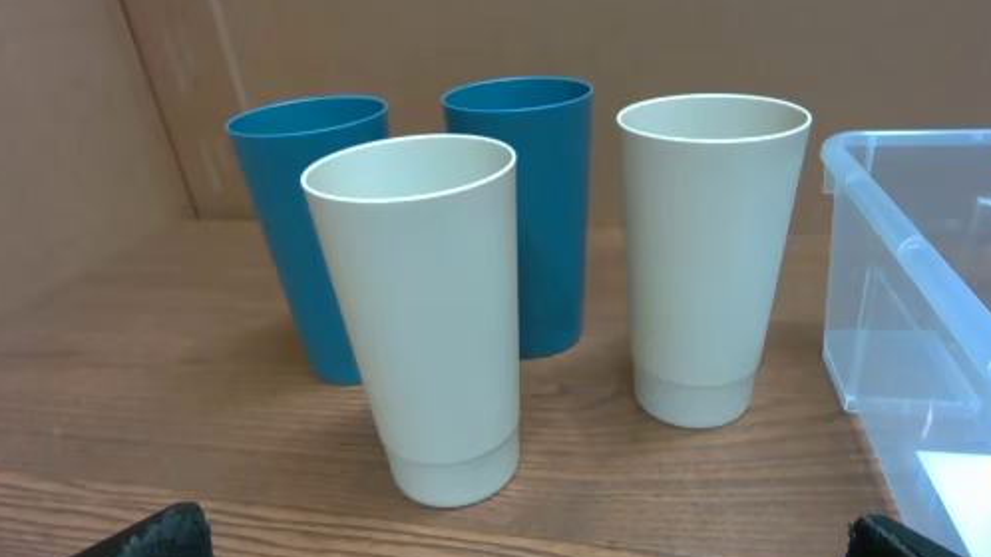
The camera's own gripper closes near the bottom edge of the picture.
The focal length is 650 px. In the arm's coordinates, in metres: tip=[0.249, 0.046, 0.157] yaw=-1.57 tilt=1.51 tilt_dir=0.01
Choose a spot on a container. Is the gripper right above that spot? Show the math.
Container: at (990, 359)
Going straight down, the gripper lands: below the picture
Error right in the picture: about 0.128 m
Error up in the picture: about 0.085 m
Picture right, in the arm's axes = (cos(yaw), sin(yaw)) = (cos(-1.57), sin(-1.57)) = (0.001, -1.000)
Picture up, in the arm's axes = (-sin(yaw), cos(yaw)) = (1.000, 0.001)
Move = error right * picture right + error up * picture up = 0.128 * (0.001, -1.000) + 0.085 * (1.000, 0.001) = (0.085, -0.128) m
New position = tip + move = (0.249, 0.046) + (0.085, -0.128) = (0.334, -0.082) m
Length of the move = sqrt(0.085^2 + (-0.128)^2) = 0.154 m
Lined up (within 0.02 m)? 0.154 >= 0.02, so no
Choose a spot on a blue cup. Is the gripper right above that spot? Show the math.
Blue cup: at (289, 140)
Going straight down, the gripper lands: below the picture
Error right in the picture: about -0.127 m
Error up in the picture: about 0.263 m
Picture right, in the arm's axes = (cos(yaw), sin(yaw)) = (cos(-1.57), sin(-1.57)) = (0.001, -1.000)
Picture up, in the arm's axes = (-sin(yaw), cos(yaw)) = (1.000, 0.001)
Move = error right * picture right + error up * picture up = -0.127 * (0.001, -1.000) + 0.263 * (1.000, 0.001) = (0.263, 0.127) m
New position = tip + move = (0.249, 0.046) + (0.263, 0.127) = (0.512, 0.173) m
Length of the move = sqrt(0.263^2 + 0.127^2) = 0.292 m
Lined up (within 0.02 m)? 0.292 >= 0.02, so no
